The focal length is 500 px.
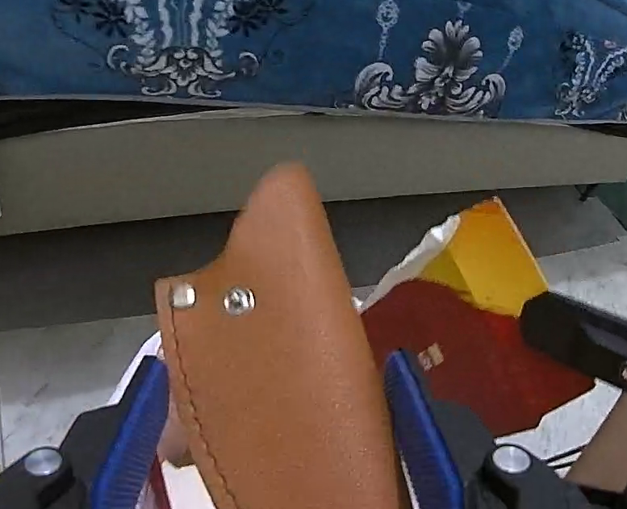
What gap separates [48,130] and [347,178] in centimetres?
39.2

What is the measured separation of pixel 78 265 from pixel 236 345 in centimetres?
63.7

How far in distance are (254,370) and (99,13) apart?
1.139ft

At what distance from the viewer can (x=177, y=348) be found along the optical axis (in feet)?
0.416

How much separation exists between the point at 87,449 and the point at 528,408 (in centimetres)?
13.6

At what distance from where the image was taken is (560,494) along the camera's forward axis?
67 millimetres

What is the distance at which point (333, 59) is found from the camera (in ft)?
1.516

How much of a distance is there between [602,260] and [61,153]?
1115 millimetres

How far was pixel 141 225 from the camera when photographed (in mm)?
749

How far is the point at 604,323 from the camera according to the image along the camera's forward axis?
0.123m

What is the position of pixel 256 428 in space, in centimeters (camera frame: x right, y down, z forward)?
(-1.3, 4.1, 11.1)

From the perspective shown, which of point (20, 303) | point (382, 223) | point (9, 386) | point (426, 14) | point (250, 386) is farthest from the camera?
point (382, 223)

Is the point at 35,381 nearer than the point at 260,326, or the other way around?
the point at 260,326

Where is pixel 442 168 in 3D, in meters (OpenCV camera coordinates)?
(0.198, -0.131, 0.735)

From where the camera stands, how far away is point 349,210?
0.902 metres

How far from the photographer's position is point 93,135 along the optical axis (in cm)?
45.9

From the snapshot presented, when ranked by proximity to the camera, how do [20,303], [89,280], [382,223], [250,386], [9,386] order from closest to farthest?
1. [250,386]
2. [9,386]
3. [20,303]
4. [89,280]
5. [382,223]

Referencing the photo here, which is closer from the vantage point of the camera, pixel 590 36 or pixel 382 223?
pixel 590 36

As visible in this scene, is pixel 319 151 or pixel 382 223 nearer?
pixel 319 151

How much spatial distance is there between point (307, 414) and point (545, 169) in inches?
35.17

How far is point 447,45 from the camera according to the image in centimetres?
49.6

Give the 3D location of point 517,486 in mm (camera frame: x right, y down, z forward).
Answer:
(34, 38, 70)

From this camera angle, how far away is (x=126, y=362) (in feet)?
1.973
